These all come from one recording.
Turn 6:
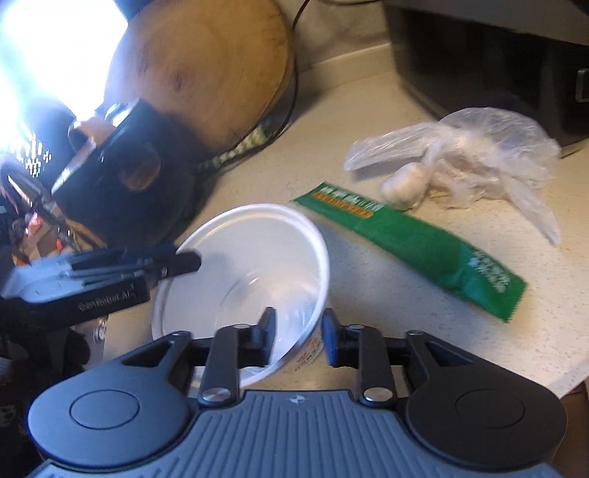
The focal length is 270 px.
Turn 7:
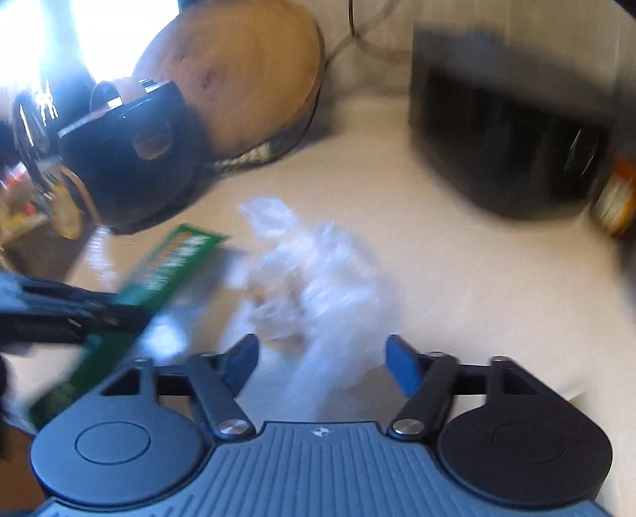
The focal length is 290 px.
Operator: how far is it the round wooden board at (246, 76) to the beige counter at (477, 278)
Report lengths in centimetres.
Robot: Looks like 43.9 centimetres.
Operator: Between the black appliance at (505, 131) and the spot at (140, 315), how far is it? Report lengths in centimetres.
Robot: The distance is about 39.5 centimetres.
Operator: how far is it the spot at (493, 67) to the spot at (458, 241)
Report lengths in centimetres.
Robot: Straight line: 20.1 centimetres.
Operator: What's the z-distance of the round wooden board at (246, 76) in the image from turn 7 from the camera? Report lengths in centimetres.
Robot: Estimated at 39.1 centimetres.
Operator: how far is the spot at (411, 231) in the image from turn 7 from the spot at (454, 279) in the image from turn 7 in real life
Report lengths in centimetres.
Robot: Straight line: 8.2 centimetres.
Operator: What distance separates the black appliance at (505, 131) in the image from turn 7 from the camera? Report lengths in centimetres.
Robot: Depth: 24.7 centimetres.
